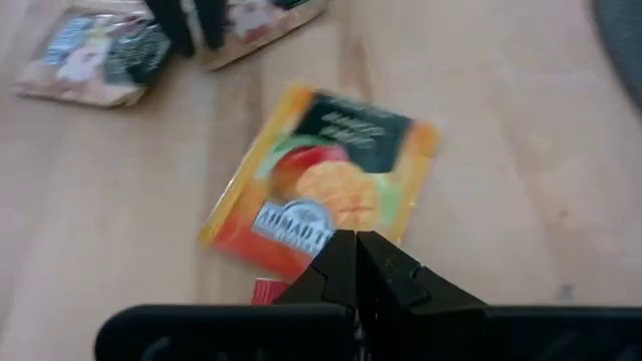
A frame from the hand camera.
Q: In this picture, how far from the camera is the surface at [350, 100]? Roughly is fine. Answer in a sentence.
A: It's roughly 14 centimeters from the lens.
Q: In this picture, how far from the camera is the surface at [183, 260]? Roughly is fine. Answer in a sentence.
A: It's roughly 12 centimeters from the lens.
Q: In this picture, how far from the camera is the surface at [136, 226]? Roughly is fine. Answer in a sentence.
A: It's roughly 12 centimeters from the lens.
Q: In this picture, how far from the camera is the surface at [603, 212]? Roughly is fine. Answer in a sentence.
A: It's roughly 11 centimeters from the lens.
Q: In this picture, how far from the camera is the surface at [511, 287]? Roughly is fine. Answer in a sentence.
A: It's roughly 10 centimeters from the lens.
Q: In this picture, how far from the camera is the surface at [209, 268]? Roughly is fine. Answer in a sentence.
A: It's roughly 11 centimeters from the lens.
Q: Can you estimate how far the surface at [209, 268] is from the surface at [511, 287]? Roughly is fine. Tell me briefly.
A: About 10 centimeters apart.
